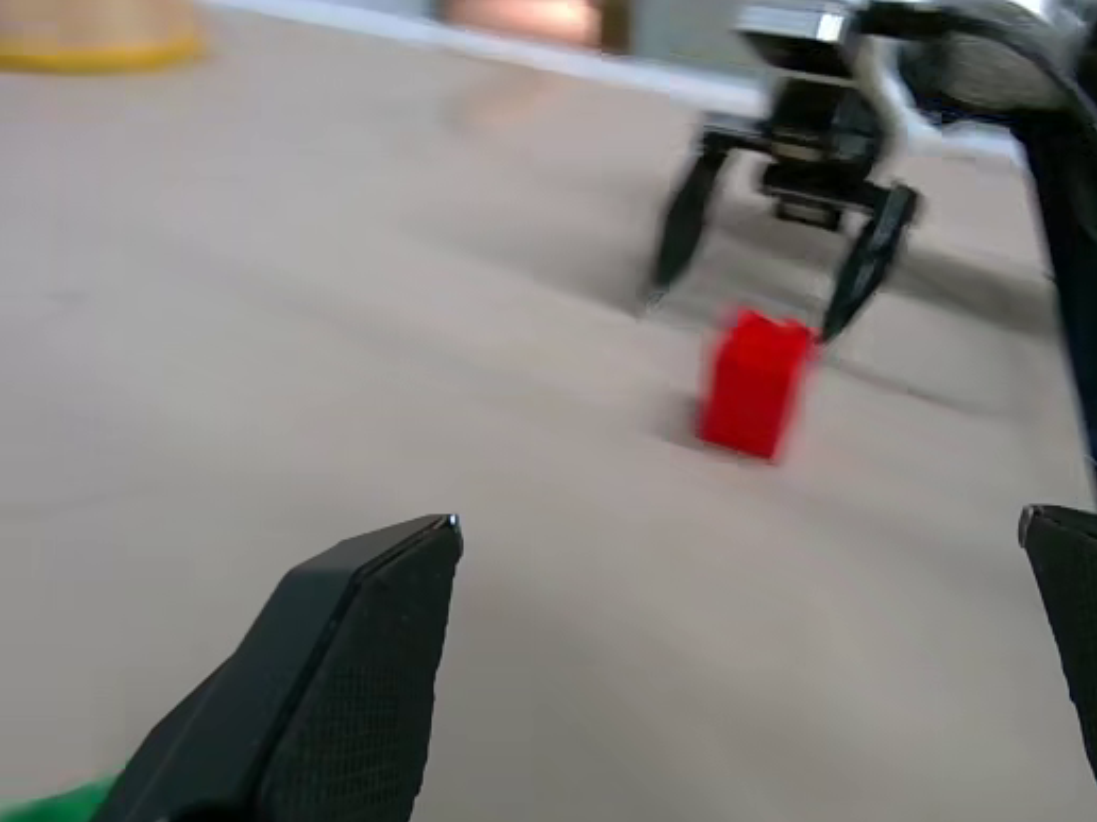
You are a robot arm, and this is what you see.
The red cube is how far from the camera?
1. 12.6 centimeters
2. 57.4 centimeters
3. 122.8 centimeters
4. 26.9 centimeters

4

Can u tell how long the red cube is
1. 1.0 centimeters
2. 1.6 centimeters
3. 2.7 centimeters
4. 4.4 centimeters

4

Tell me if the red cube would slide into a 6.3 centimeters opening without touching the sides.
1. Yes
2. No

1

